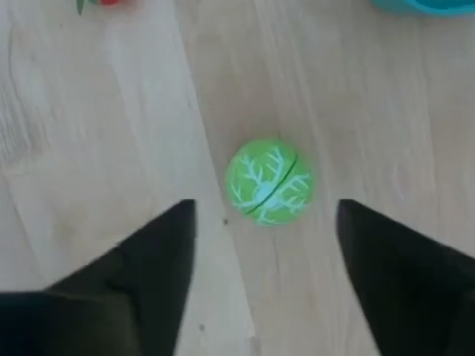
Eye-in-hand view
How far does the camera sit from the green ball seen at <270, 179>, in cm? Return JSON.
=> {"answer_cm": 20.1}
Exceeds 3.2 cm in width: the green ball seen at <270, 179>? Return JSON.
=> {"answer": true}
